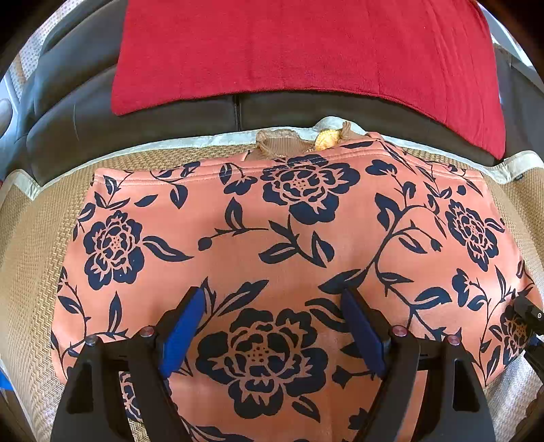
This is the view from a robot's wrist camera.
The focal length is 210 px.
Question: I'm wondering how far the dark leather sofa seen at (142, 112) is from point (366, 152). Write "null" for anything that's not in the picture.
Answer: 34.2 centimeters.

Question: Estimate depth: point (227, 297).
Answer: 12.7 centimeters.

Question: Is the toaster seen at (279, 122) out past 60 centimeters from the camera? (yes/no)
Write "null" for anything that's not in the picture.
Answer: null

